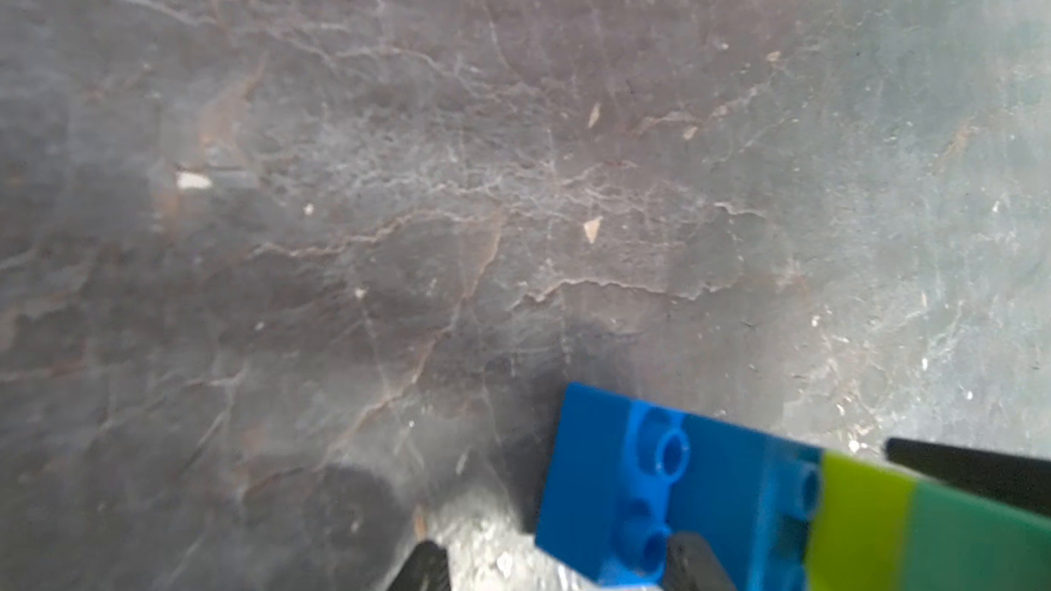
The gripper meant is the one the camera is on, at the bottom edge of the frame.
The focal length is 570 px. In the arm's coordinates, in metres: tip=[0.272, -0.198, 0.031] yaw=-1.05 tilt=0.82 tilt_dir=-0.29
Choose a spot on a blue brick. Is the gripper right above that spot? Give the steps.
Blue brick: pixel (618, 464)
Spot straight below the gripper: (483, 533)
Offset right in the picture ~ 0.017 m
Offset up in the picture ~ 0.014 m
Picture right, in the arm's axes = (cos(yaw), sin(yaw)) = (cos(-1.05), sin(-1.05)) = (0.498, -0.867)
Picture up, in the arm's axes = (-sin(yaw), cos(yaw)) = (0.867, 0.498)
Move = offset right * picture right + offset up * picture up = 0.017 * (0.498, -0.867) + 0.014 * (0.867, 0.498) = (0.021, -0.008) m
New position = tip + move = (0.272, -0.198) + (0.021, -0.008) = (0.293, -0.206) m
Distance to move = sqrt(0.021**2 + (-0.008)**2) = 0.022 m
Lined up (within 0.02 m)? 0.022 >= 0.02, so no
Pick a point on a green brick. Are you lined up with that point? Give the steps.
Green brick: pixel (988, 557)
Spot straight below the gripper: (483, 533)
Offset right in the picture ~ 0.034 m
Offset up in the picture ~ 0.011 m, ignoring height (the point only appears below the landing spot because of the viewpoint)
Picture right, in the arm's axes = (cos(yaw), sin(yaw)) = (cos(-1.05), sin(-1.05)) = (0.498, -0.867)
Picture up, in the arm's axes = (-sin(yaw), cos(yaw)) = (0.867, 0.498)
Move = offset right * picture right + offset up * picture up = 0.034 * (0.498, -0.867) + 0.011 * (0.867, 0.498) = (0.026, -0.024) m
New position = tip + move = (0.272, -0.198) + (0.026, -0.024) = (0.298, -0.222) m
Distance to move = sqrt(0.026**2 + (-0.024)**2) = 0.035 m
Lined up (within 0.02 m)? 0.035 >= 0.02, so no
